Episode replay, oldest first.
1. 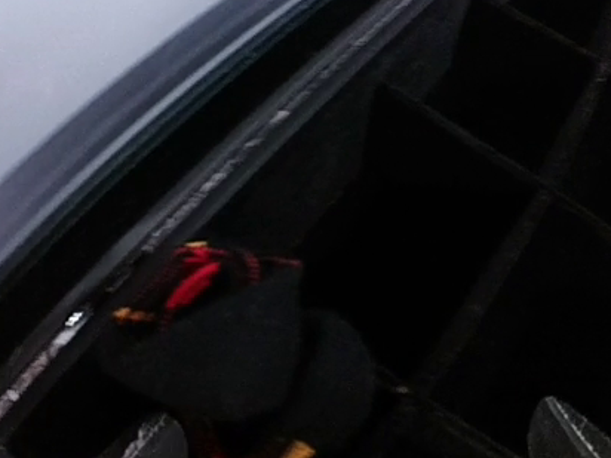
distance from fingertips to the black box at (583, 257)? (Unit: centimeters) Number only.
11
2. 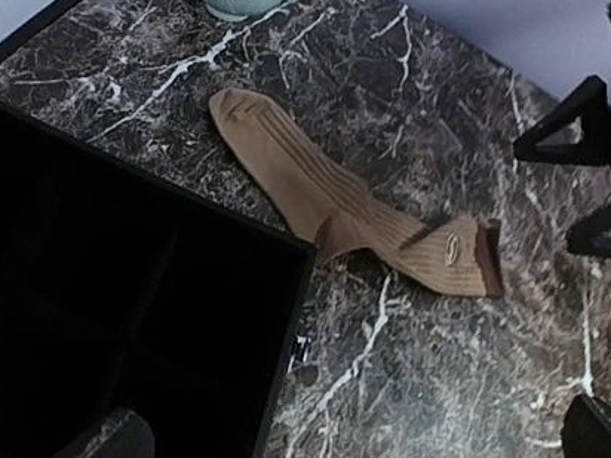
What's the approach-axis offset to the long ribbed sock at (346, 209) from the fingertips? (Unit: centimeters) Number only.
30
